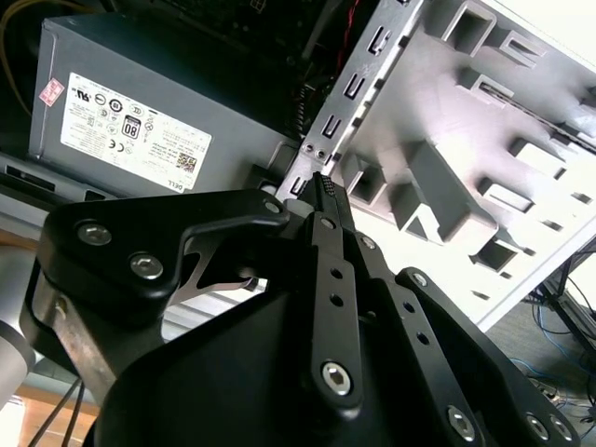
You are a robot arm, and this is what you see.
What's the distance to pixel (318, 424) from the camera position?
about 61 mm
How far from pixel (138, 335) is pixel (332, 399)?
about 40 mm
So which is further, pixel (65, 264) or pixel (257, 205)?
pixel (257, 205)
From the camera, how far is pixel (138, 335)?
about 73 mm
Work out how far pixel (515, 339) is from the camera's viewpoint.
about 1663 mm
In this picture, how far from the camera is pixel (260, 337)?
about 76 mm
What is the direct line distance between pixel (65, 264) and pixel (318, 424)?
about 56 mm
